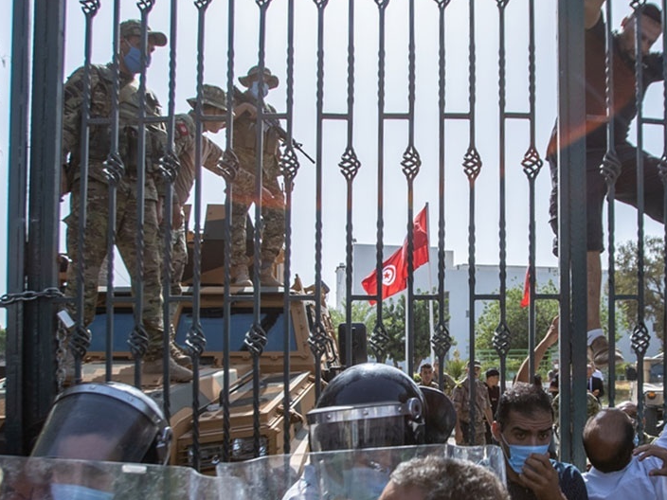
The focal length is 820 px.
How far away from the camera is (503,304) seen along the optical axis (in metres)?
3.32

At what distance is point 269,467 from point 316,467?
124mm

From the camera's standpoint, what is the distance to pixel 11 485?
193 centimetres

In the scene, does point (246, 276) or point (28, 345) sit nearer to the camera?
point (28, 345)

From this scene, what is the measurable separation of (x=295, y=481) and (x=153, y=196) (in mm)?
4166

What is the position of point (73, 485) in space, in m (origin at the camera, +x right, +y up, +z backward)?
(-0.62, -0.56, -1.96)

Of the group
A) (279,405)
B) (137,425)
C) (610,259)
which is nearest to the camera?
(137,425)

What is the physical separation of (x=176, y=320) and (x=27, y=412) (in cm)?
443

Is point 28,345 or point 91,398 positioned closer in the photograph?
point 91,398

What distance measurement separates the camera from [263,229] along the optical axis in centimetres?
825

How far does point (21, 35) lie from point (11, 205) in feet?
2.28

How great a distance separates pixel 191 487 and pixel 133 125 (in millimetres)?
3741

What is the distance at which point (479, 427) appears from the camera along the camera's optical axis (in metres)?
7.86

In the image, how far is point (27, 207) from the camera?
3.36 m

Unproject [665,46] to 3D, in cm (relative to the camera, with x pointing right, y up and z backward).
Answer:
(141, 86, -350)

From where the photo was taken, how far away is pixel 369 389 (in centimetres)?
272

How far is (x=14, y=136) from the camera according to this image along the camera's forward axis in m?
3.35

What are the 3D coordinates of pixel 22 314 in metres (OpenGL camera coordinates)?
(-1.26, -0.26, -3.35)

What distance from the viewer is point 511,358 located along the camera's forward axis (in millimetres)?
32797

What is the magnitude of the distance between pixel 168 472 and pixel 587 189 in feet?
9.25

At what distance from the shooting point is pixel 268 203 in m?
8.69

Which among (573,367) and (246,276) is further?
(246,276)

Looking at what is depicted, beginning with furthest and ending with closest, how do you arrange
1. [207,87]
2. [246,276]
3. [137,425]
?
[246,276]
[207,87]
[137,425]
